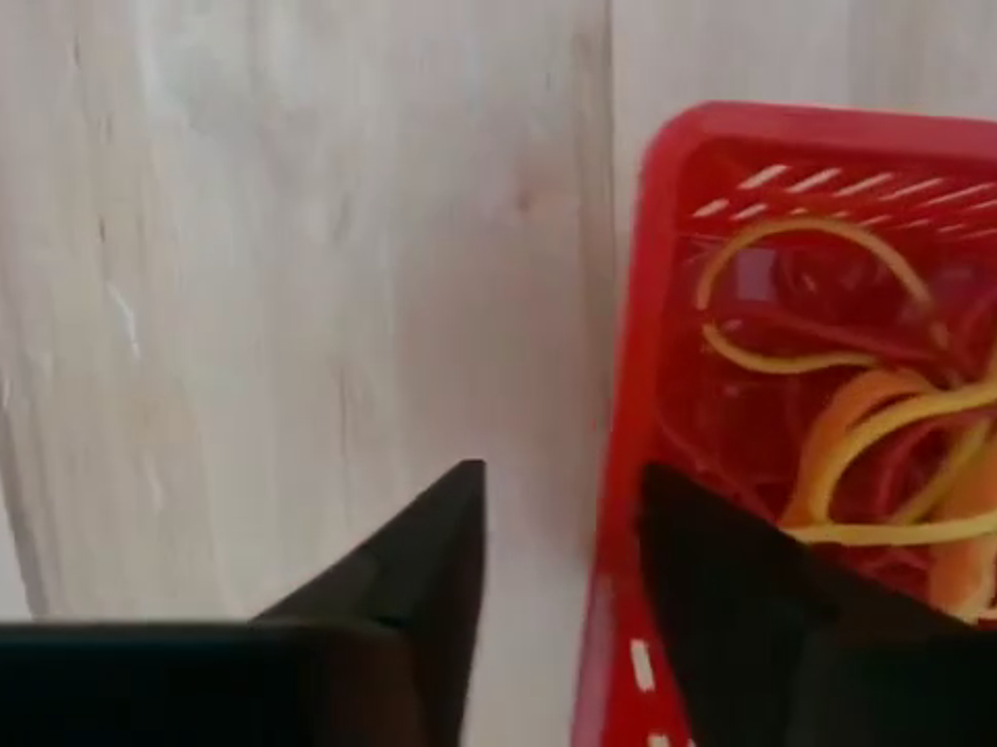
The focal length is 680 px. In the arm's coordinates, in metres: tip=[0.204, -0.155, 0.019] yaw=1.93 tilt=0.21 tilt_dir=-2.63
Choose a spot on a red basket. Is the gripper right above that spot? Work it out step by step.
Red basket: at (964, 187)
Going straight down, the gripper lands at: (555, 445)
Gap right in the picture ≈ 0.053 m
Gap up in the picture ≈ 0.046 m
Picture right, in the arm's axes = (cos(yaw), sin(yaw)) = (cos(1.93), sin(1.93)) = (-0.352, 0.936)
Picture up, in the arm's axes = (-sin(yaw), cos(yaw)) = (-0.936, -0.352)
Move = gap right × picture right + gap up × picture up = 0.053 × (-0.352, 0.936) + 0.046 × (-0.936, -0.352) = (-0.062, 0.033) m
Target = tip + move = (0.204, -0.155) + (-0.062, 0.033) = (0.142, -0.122) m
Distance to move = √((-0.062)² + 0.033²) = 0.070 m
Lined up (within 0.02 m)? 0.070 ≥ 0.02, so no
